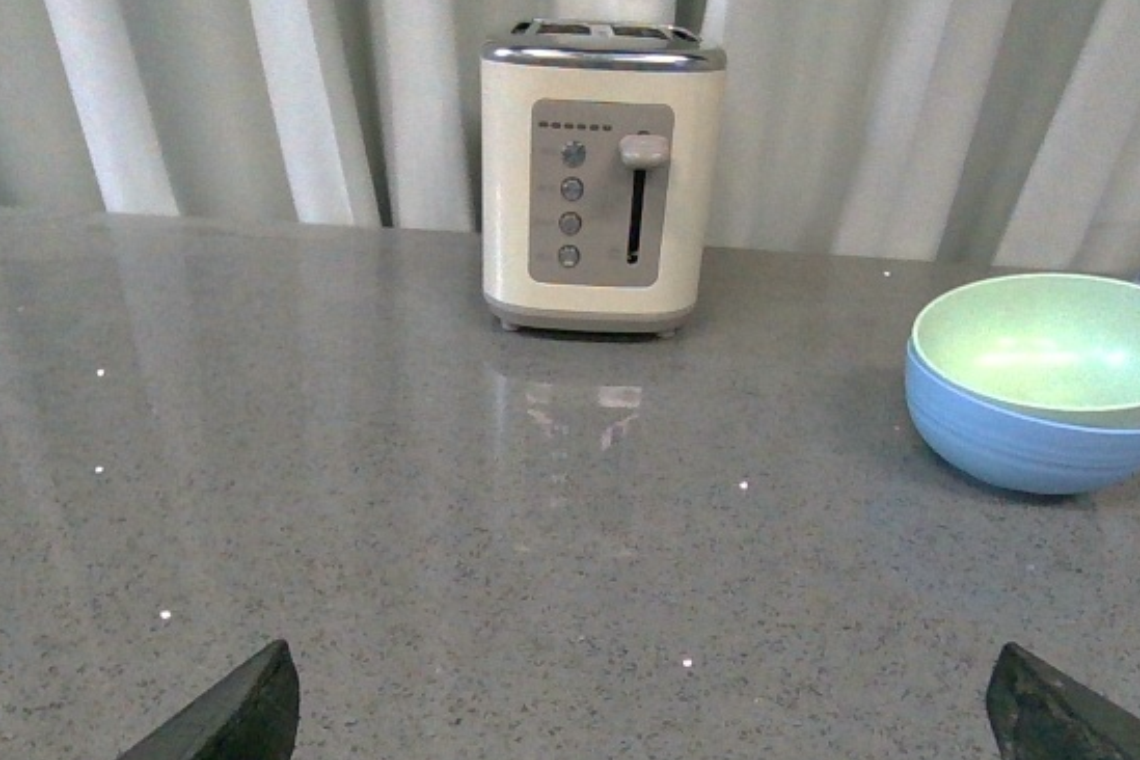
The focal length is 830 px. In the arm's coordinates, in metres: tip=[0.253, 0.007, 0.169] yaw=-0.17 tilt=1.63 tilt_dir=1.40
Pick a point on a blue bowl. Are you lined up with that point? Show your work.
Blue bowl: at (1012, 449)
Going straight down, the gripper lands: below the picture
Error right in the picture ≈ 0.205 m
Error up in the picture ≈ 0.267 m
Picture right, in the arm's axes = (cos(yaw), sin(yaw)) = (cos(-0.17), sin(-0.17)) = (0.986, -0.169)
Picture up, in the arm's axes = (-sin(yaw), cos(yaw)) = (0.169, 0.986)
Move = error right × picture right + error up × picture up = 0.205 × (0.986, -0.169) + 0.267 × (0.169, 0.986) = (0.247, 0.229) m
Target = tip + move = (0.253, 0.007) + (0.247, 0.229) = (0.500, 0.236) m
Length of the move = √(0.247² + 0.229²) = 0.337 m
Lined up (within 0.02 m)? 0.337 ≥ 0.02, so no
